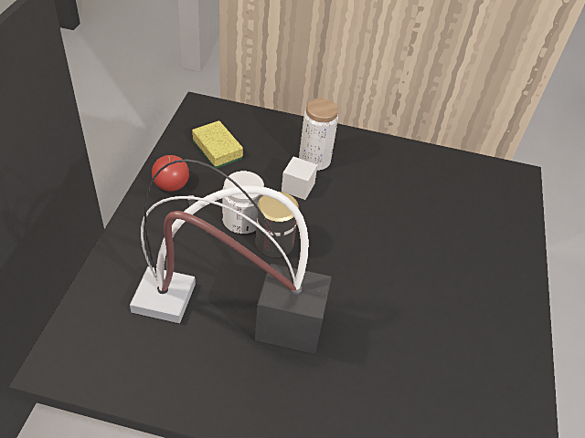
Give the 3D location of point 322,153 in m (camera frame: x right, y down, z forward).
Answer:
(0.063, -0.138, 1.286)

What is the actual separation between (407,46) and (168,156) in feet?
2.357

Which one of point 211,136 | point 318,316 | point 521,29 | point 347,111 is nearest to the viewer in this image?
point 318,316

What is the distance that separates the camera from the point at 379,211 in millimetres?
1261

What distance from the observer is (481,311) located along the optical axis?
111.0 cm

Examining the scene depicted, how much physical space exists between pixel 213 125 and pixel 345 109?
0.531m

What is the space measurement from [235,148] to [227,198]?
0.673ft

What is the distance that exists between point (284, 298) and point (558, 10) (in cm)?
98.8

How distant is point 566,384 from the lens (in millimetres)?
1969

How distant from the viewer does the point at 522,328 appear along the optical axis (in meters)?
1.092

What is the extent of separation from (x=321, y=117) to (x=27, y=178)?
0.740 m

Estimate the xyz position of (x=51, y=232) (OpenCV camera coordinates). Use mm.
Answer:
(-647, 36, 1638)

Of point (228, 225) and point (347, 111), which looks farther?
point (347, 111)

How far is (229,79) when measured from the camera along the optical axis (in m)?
1.773

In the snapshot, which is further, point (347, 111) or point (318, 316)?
point (347, 111)

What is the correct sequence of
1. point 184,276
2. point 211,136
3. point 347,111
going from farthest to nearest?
point 347,111 → point 211,136 → point 184,276

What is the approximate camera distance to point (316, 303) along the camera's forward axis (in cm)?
95.9

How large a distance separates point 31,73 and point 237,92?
1.977 ft

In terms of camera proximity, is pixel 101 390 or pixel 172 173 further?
pixel 172 173

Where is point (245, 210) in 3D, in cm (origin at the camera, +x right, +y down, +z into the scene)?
(-8.7, -1.6, 113.2)

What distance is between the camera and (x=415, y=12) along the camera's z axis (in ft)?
4.914

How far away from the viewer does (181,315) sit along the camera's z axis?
1038 millimetres

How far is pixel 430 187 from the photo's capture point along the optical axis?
132.1cm
